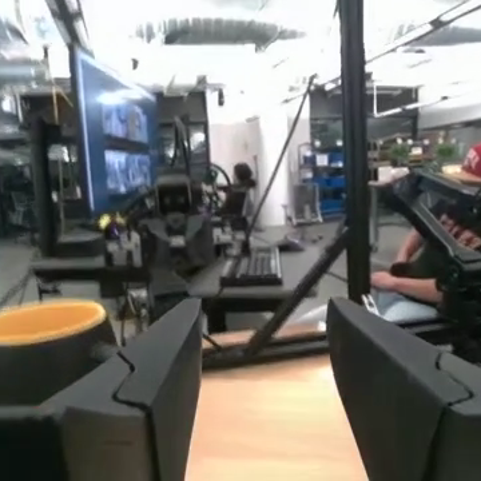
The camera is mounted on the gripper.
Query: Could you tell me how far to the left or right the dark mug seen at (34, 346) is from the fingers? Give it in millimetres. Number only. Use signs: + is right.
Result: -126
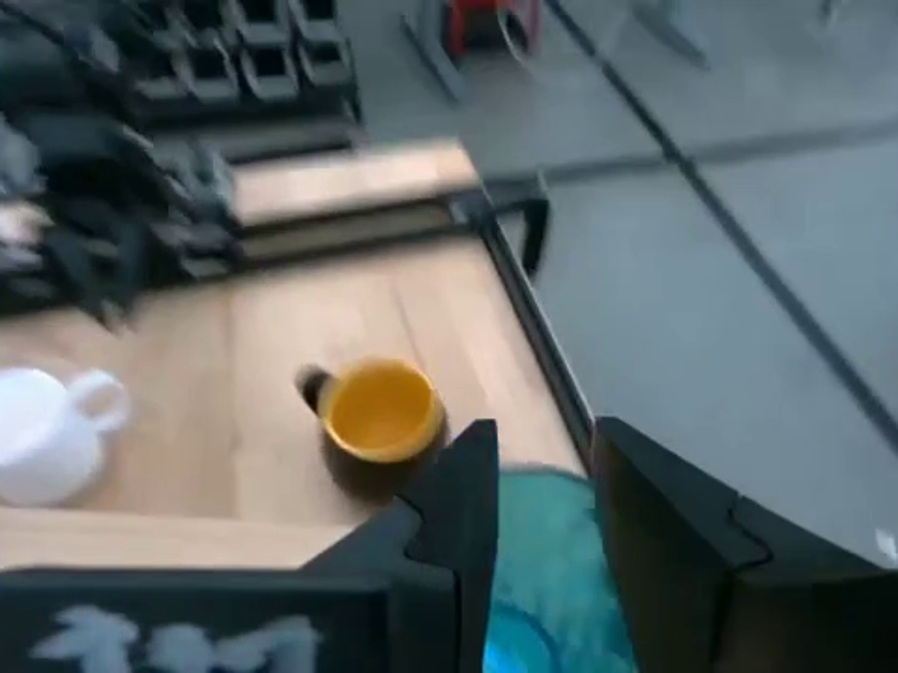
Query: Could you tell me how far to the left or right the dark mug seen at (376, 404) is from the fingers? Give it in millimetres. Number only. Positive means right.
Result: -99
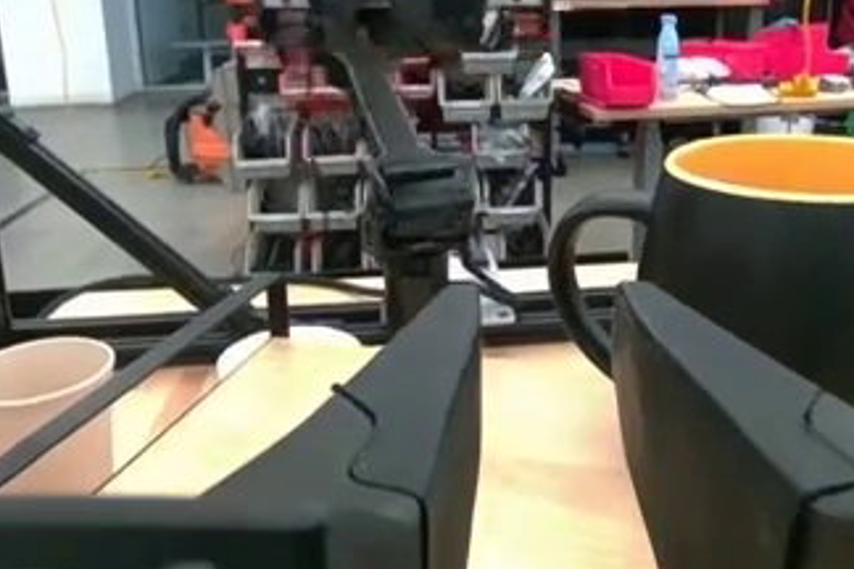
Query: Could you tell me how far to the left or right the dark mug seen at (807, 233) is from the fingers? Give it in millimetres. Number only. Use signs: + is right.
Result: 80
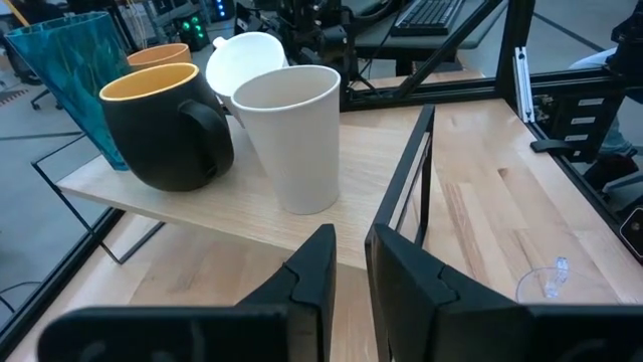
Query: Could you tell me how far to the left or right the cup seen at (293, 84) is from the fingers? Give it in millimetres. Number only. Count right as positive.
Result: -36
